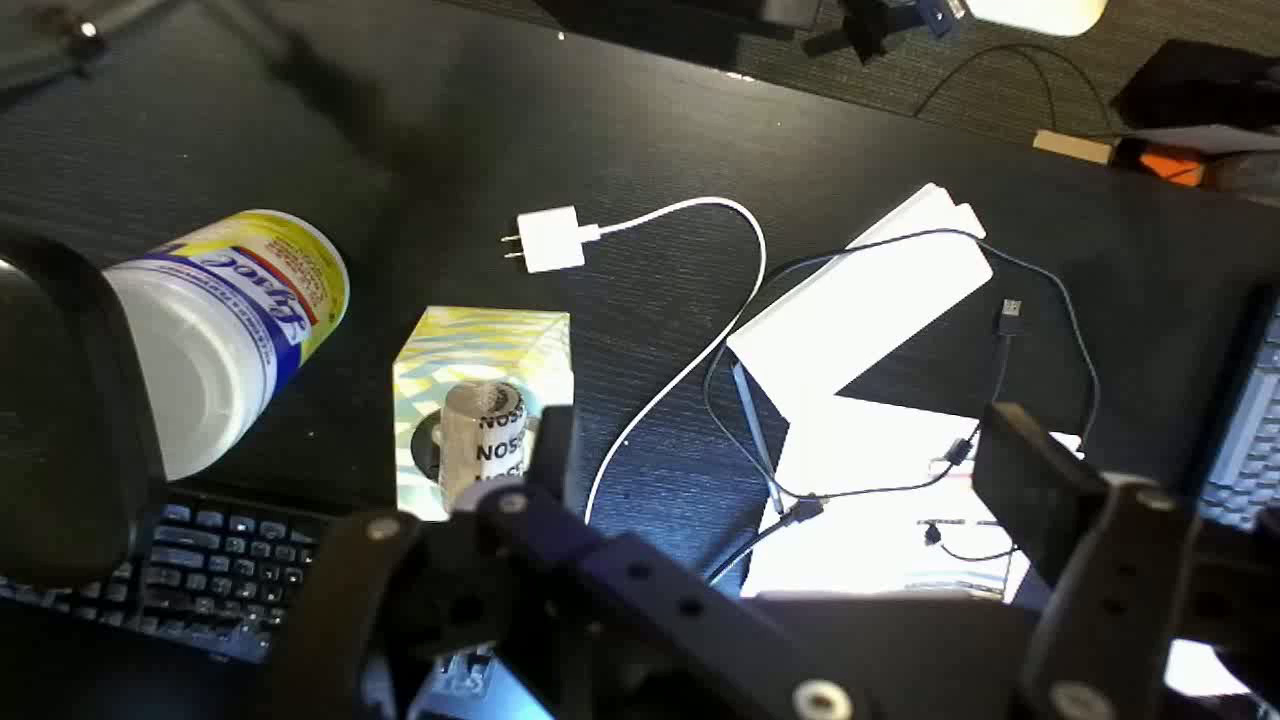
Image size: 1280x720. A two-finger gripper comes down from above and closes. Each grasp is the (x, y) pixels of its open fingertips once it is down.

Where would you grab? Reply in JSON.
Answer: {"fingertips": [[499, 233], [605, 241]]}

